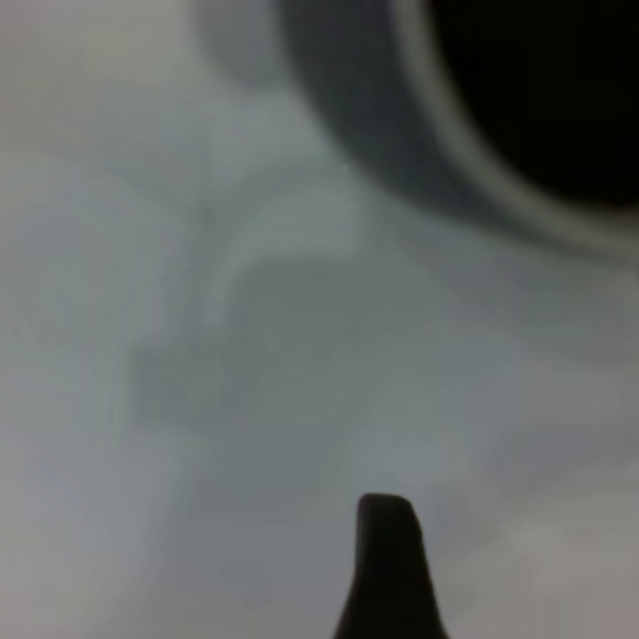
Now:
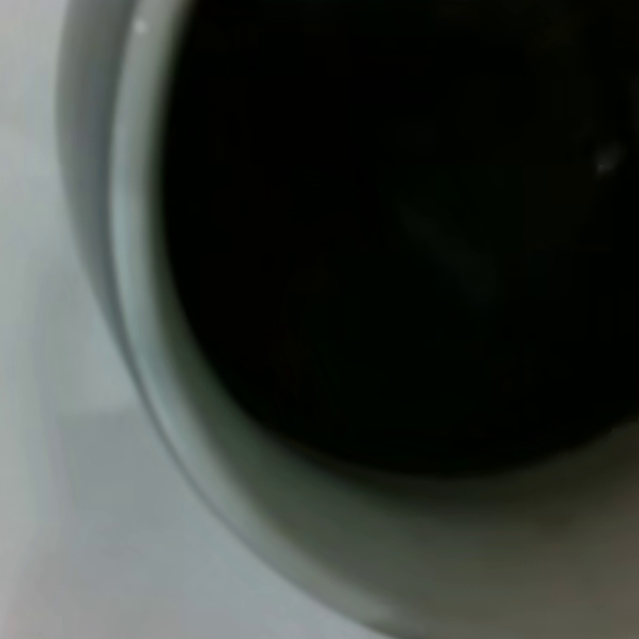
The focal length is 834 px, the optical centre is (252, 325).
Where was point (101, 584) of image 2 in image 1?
[292, 428]
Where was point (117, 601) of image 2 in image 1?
[308, 441]
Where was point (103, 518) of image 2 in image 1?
[287, 369]
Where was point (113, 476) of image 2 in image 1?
[290, 331]
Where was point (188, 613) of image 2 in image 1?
[369, 446]
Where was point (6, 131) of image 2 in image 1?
[169, 46]
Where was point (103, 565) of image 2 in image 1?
[292, 410]
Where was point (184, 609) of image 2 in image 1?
[365, 443]
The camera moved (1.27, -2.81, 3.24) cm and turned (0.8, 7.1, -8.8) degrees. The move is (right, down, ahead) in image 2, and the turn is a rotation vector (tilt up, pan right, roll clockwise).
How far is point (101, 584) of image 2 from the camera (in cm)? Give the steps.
Same point in image 1: (292, 428)
Lens distortion: small
Without the rotation = (292, 428) rotated by (-0.8, -7.1, 8.8) degrees = (172, 437)
Shift in y = 437 - 584 = -147 px
Pixels from centre = 437 - 325 = 112 px
Depth = (focal length * move down - pixels from centre * move ahead) / shift = (834 * (-2.81) - 112 * 3.24) / (-147) = (-2343.54 - 362.88) / (-147) = -2706.42 / (-147) = 18.4 cm
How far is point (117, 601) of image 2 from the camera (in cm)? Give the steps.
Same point in image 1: (308, 441)
Lens distortion: small
Without the rotation = (308, 441) rotated by (-0.8, -7.1, 8.8) degrees = (186, 452)
Shift in y = 452 - 601 = -149 px
Pixels from centre = 452 - 325 = 127 px
Depth = (focal length * move down - pixels from centre * move ahead) / shift = (834 * (-2.81) - 127 * 3.24) / (-149) = (-2343.54 - 411.48) / (-149) = -2755.02 / (-149) = 18.5 cm
